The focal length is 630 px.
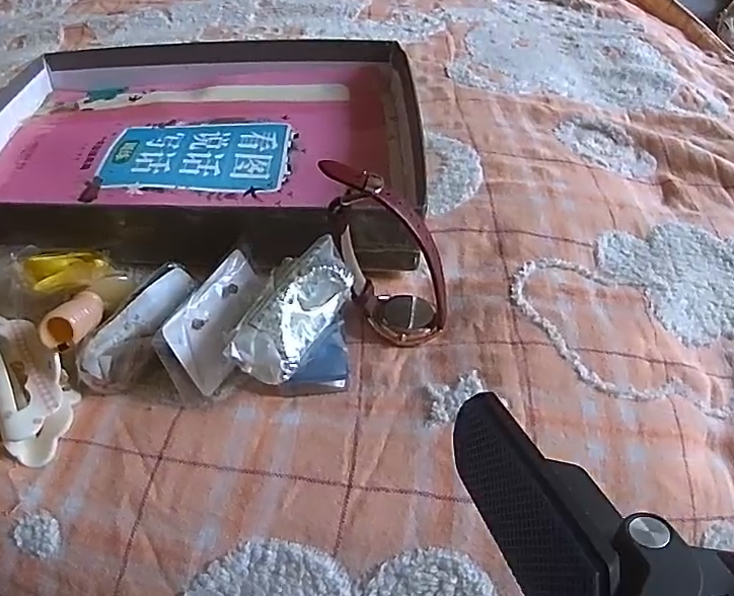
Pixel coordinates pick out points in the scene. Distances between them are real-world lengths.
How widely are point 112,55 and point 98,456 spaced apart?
13.98 inches

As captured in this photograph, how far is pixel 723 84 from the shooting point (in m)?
0.50

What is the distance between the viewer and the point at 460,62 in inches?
20.36

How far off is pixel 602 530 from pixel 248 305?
8.79 inches

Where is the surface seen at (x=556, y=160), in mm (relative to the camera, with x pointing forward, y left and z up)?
(396, -129, 86)

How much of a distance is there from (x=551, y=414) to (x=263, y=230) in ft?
0.53

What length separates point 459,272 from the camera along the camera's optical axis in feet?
1.08

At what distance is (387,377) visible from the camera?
0.918 feet

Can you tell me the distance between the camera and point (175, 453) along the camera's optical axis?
0.24 meters

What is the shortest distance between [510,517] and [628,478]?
0.17 metres

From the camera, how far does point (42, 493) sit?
226 mm

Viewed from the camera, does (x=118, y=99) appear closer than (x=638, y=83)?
Yes

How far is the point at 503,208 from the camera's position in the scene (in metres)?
0.36

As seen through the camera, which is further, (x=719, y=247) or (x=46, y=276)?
(x=719, y=247)

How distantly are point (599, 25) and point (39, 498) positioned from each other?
0.67 m

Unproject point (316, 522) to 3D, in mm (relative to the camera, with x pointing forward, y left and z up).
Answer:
(228, 16, -86)

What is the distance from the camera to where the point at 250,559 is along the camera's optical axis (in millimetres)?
218

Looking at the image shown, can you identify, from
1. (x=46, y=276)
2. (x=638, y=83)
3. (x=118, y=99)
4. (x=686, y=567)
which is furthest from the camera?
(x=638, y=83)

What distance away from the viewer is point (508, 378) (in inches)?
10.75

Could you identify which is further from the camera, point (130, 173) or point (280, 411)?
point (130, 173)

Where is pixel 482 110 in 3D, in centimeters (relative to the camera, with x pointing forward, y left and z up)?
(44.5, -9.0, 13.4)

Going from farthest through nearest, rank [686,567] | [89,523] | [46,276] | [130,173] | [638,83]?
[638,83]
[130,173]
[46,276]
[89,523]
[686,567]

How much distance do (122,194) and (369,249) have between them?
16.1cm
